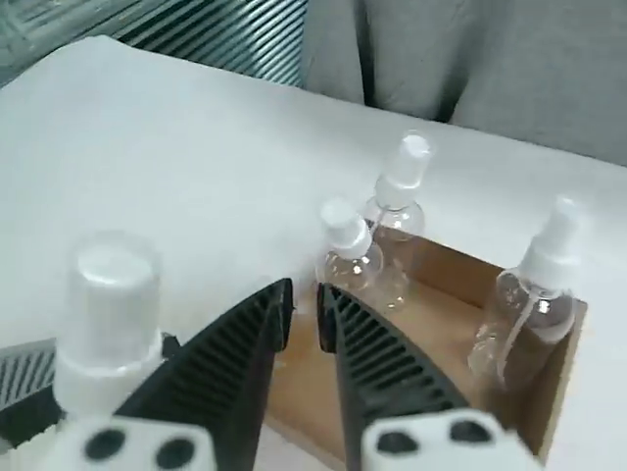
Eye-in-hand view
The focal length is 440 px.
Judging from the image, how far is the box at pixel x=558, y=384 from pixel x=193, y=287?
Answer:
28.5 cm.
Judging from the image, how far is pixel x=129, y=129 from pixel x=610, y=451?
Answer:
56.5 cm.
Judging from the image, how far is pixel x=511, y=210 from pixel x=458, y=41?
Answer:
16.7 cm.
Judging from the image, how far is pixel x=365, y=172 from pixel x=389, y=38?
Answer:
13.5 cm.
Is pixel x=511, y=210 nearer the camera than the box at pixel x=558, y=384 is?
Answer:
No.
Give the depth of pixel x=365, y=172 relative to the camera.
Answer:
47.1 cm.
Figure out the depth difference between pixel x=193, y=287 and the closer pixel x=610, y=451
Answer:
12.2 cm.
